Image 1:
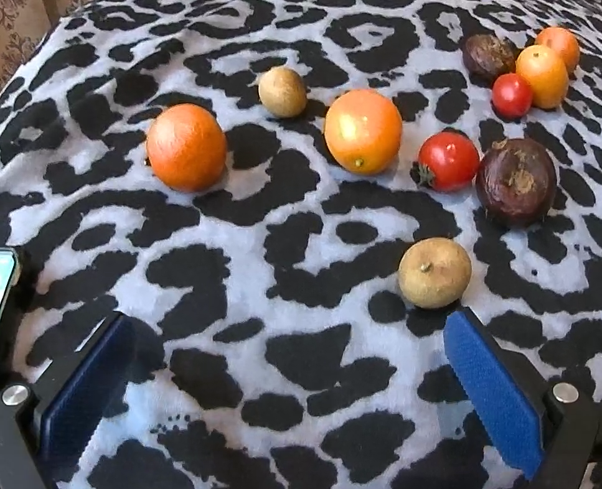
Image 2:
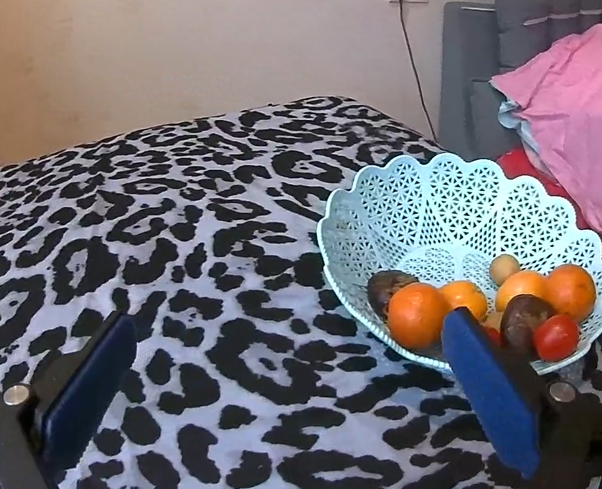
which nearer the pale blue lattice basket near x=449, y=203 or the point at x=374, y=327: the point at x=374, y=327
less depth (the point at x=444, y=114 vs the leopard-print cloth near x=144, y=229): the leopard-print cloth near x=144, y=229
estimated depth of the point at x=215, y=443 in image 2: 19.2 cm
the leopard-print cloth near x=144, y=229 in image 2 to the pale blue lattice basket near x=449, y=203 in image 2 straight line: 27.9 cm
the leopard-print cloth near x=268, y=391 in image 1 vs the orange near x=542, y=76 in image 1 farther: the orange
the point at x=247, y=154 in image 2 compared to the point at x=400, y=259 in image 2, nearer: the point at x=400, y=259 in image 2
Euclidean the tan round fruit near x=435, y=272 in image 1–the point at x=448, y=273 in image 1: 0.5 cm
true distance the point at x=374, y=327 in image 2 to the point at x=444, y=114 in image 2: 142.7 cm
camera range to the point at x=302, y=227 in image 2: 34.0 cm
